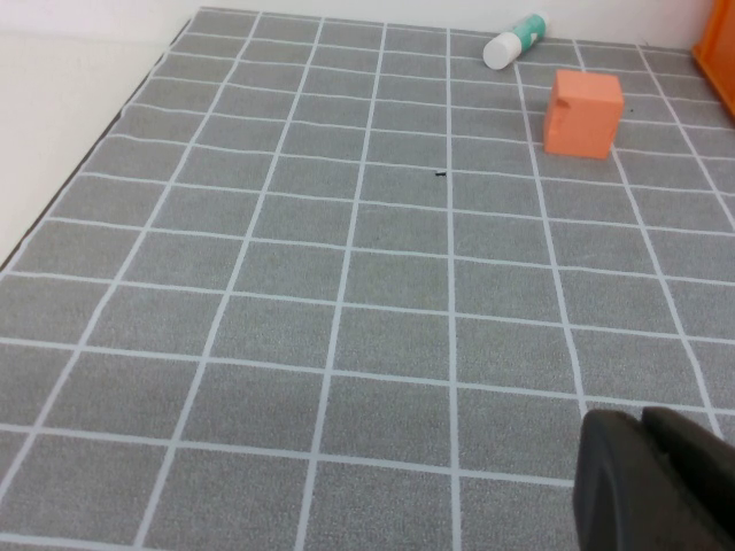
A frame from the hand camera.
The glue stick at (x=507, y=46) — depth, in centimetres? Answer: ~49.9 centimetres
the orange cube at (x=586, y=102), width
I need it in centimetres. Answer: ~4.0 centimetres
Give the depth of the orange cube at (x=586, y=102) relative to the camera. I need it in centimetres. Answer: ~39.5 centimetres
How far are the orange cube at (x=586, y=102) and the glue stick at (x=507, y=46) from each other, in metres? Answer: ~0.126 metres
